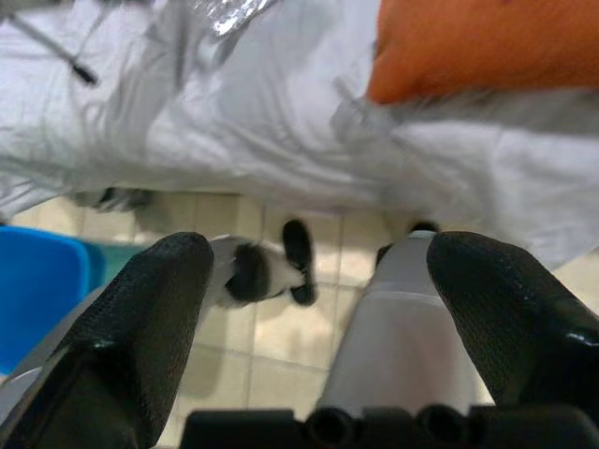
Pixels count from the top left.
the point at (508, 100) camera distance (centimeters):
27.2
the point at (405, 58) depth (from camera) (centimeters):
24.8
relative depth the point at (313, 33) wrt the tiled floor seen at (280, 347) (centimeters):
-46.8
